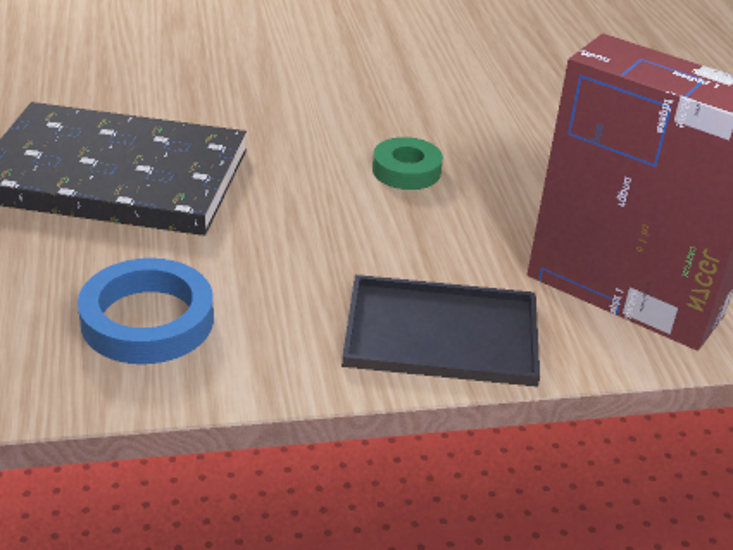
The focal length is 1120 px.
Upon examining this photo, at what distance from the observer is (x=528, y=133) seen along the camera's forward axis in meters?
1.21

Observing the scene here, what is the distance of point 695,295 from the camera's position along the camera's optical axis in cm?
91.1

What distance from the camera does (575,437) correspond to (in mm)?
2111

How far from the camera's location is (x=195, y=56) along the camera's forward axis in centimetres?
130.7

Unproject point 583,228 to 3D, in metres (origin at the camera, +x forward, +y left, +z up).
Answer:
(0.944, -0.182, 0.039)

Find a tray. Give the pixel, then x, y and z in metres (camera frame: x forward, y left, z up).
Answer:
[442,330], at (0.934, -0.063, -0.046)

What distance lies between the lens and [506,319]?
0.95 m

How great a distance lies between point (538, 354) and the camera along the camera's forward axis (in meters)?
0.91

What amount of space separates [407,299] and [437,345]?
0.06m

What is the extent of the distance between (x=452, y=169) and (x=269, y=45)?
1.073ft

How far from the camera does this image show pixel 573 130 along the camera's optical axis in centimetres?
90.5

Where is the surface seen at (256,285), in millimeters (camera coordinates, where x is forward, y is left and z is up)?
(972, 96, -9)

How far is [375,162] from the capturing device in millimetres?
1115

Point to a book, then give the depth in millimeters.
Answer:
[111,168], 1066 millimeters
